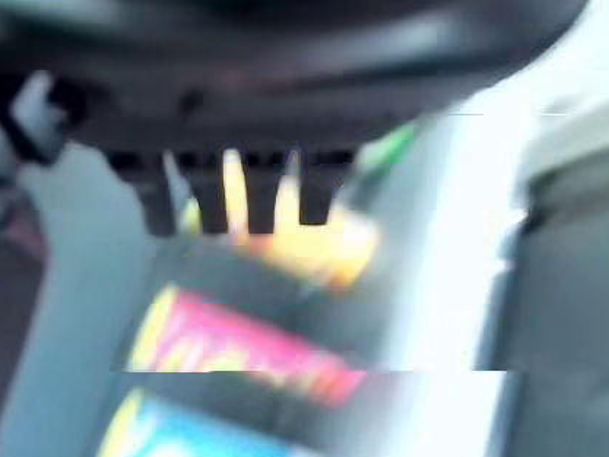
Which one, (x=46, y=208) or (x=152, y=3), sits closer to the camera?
(x=152, y=3)

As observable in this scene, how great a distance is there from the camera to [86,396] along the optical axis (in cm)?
44.3

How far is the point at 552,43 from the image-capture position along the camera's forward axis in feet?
0.193

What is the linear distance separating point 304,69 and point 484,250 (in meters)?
0.328

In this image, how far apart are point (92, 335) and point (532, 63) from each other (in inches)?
19.61

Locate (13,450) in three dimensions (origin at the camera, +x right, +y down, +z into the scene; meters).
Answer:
(-0.293, 0.225, 0.404)

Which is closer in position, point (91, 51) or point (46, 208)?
point (91, 51)

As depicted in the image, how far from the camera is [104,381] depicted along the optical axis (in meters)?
0.454

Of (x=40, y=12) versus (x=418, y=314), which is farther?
(x=418, y=314)

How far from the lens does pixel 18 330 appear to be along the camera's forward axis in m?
0.082

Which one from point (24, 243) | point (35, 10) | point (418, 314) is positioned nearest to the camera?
point (35, 10)

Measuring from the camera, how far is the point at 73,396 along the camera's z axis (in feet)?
1.437

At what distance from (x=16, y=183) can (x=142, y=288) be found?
1.472ft

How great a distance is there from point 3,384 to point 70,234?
443 millimetres

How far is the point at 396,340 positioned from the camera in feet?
1.286

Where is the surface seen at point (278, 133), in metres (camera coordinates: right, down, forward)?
(-0.005, -0.016, 0.074)

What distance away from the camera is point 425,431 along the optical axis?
32.0cm

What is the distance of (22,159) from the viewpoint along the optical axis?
2.79 inches

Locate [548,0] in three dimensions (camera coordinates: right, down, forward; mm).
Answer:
(26, -24, 53)

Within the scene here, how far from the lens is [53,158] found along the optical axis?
74mm

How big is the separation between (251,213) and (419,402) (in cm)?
27.2

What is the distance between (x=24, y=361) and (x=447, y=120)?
0.499m

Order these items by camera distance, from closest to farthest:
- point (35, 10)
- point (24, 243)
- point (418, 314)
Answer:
point (35, 10), point (24, 243), point (418, 314)
